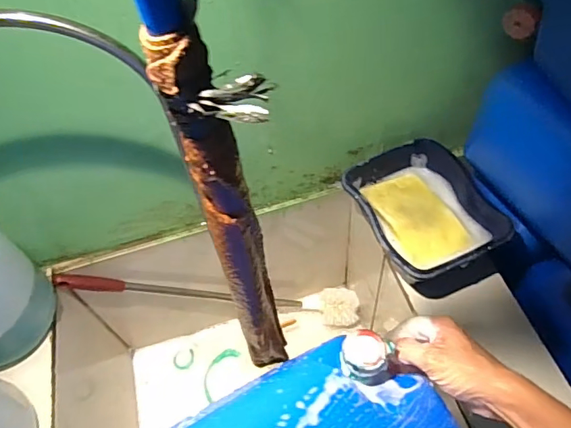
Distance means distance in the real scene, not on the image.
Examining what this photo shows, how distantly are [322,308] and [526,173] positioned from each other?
1.737ft

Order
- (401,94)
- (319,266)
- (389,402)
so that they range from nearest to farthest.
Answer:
(389,402) → (401,94) → (319,266)

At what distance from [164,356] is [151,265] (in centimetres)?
30.9

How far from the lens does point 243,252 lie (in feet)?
1.247

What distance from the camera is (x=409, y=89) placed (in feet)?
2.257

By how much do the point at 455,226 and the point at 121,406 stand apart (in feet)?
2.447

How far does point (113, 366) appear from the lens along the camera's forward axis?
969mm

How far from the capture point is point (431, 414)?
0.402 m

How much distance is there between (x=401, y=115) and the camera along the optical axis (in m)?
0.708

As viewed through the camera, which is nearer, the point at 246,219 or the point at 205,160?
the point at 205,160

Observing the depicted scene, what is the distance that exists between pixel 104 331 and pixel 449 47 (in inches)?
30.69

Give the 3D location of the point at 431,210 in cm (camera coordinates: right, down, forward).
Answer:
(20.9, -0.4, 67.2)

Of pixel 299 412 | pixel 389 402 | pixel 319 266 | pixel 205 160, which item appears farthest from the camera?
pixel 319 266

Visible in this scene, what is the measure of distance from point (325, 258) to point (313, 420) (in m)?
0.763

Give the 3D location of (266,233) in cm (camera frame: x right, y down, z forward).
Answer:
(-4.4, 4.5, 109.7)

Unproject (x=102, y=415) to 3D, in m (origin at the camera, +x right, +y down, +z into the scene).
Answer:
(-0.364, 0.401, 0.936)

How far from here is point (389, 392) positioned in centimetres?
41.9

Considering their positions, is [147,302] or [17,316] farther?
[147,302]

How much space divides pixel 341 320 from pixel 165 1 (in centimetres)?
84.7

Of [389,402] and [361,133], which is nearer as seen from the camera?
[389,402]

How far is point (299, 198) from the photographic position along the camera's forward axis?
0.765m

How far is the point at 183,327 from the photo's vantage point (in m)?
1.026

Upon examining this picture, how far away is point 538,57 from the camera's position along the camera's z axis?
50.5 centimetres
